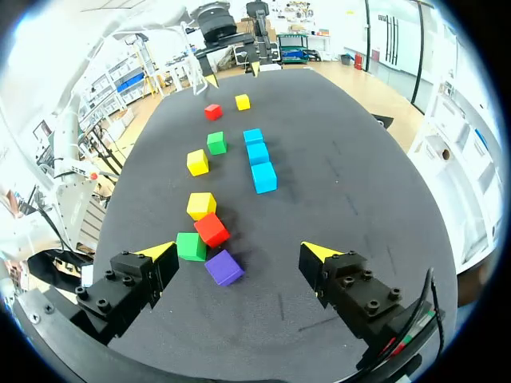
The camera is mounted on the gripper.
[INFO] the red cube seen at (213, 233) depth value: 19.0 centimeters
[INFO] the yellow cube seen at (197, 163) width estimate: 3.5 centimeters
